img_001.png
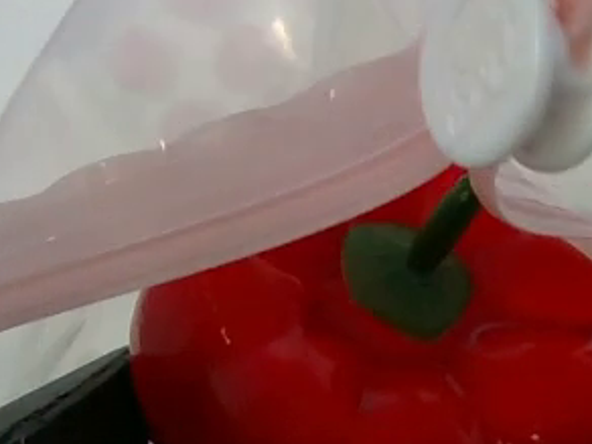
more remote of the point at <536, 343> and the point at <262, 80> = the point at <262, 80>
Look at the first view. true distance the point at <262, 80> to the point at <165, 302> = 224 mm
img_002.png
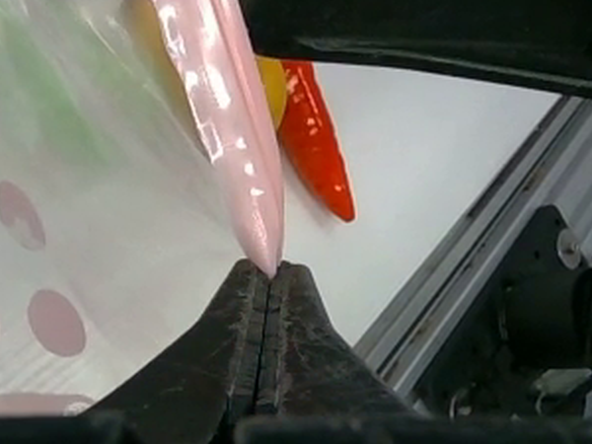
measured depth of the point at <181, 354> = 98 mm
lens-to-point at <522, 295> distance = 496 mm
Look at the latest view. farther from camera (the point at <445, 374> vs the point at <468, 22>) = the point at <445, 374>
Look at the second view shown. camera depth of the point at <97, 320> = 342 mm
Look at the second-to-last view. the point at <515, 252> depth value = 114 mm
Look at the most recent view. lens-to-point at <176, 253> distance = 367 mm
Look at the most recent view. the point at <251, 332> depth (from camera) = 106 mm
